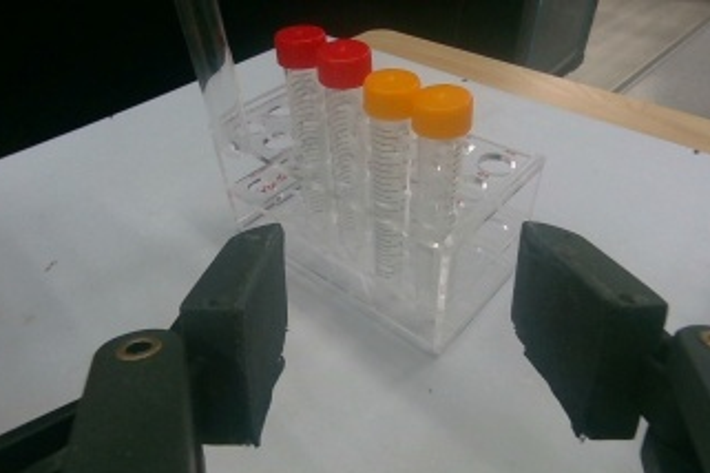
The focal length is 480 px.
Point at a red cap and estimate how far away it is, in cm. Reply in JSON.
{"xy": [299, 38], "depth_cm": 18.8}
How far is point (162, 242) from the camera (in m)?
0.30
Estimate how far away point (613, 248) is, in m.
0.28
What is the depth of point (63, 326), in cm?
25.3
